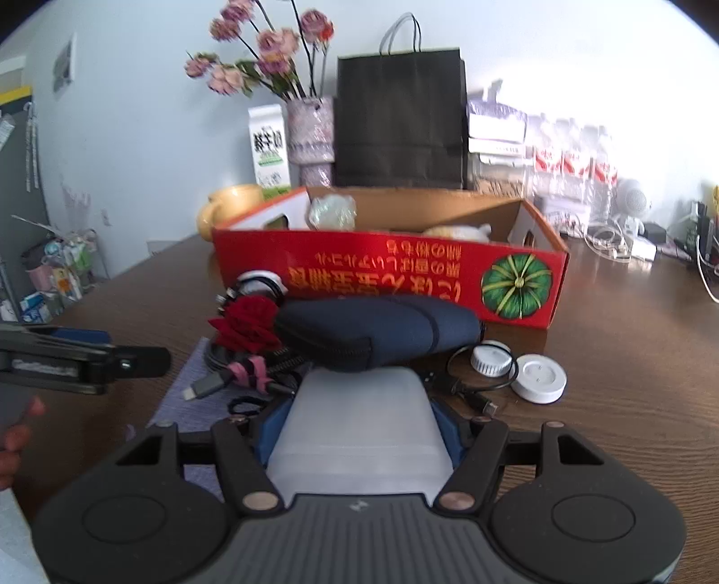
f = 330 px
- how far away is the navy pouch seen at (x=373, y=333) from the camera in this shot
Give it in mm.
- around 130 mm
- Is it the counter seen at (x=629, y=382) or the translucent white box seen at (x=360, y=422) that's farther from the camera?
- the counter
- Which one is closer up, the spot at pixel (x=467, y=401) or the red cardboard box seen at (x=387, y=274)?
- the spot at pixel (x=467, y=401)
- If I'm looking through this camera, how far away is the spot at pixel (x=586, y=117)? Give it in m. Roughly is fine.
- around 0.46 m
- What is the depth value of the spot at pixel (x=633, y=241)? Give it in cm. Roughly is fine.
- around 42 cm
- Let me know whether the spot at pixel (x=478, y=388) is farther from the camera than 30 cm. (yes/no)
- no
